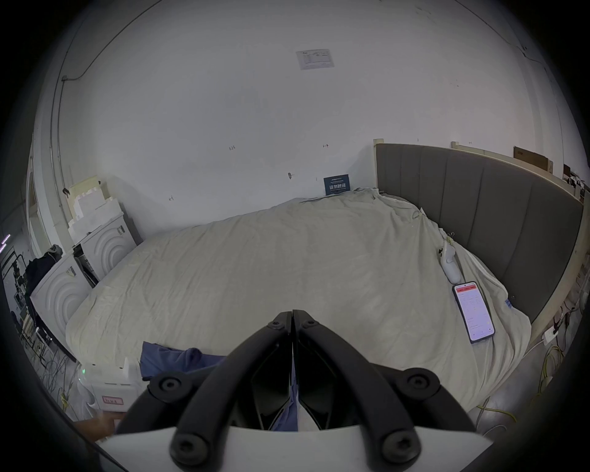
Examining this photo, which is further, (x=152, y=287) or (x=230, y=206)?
(x=230, y=206)

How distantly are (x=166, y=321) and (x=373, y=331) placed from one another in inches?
22.73

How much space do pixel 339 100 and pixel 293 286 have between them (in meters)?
1.132

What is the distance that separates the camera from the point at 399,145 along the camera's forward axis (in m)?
0.687

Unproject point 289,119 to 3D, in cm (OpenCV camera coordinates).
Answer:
(-4.0, -73.8, 95.1)

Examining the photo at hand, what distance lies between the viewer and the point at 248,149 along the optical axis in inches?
40.66

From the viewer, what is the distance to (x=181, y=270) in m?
0.646

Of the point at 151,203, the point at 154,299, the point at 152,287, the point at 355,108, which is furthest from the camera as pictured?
the point at 151,203

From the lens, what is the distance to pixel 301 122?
0.961 m

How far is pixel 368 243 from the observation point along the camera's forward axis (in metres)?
0.549

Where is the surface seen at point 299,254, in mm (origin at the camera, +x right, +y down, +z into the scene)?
(14, 60, 589)

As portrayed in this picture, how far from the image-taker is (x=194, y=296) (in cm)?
49.6

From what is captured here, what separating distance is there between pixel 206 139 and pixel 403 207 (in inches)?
49.06

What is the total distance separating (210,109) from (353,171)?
107.1 cm

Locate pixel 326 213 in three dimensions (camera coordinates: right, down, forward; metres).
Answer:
(0.150, -0.112, 0.834)

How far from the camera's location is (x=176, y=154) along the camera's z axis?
100.5 cm

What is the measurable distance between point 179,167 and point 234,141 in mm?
479

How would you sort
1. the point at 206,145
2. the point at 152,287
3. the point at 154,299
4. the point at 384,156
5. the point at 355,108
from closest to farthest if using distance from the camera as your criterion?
the point at 154,299
the point at 152,287
the point at 384,156
the point at 355,108
the point at 206,145

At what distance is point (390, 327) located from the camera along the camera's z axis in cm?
29.9

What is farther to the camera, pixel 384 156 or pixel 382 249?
pixel 384 156

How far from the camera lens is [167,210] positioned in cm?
120.8

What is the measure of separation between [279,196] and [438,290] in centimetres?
106.7

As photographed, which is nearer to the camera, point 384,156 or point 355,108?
point 384,156
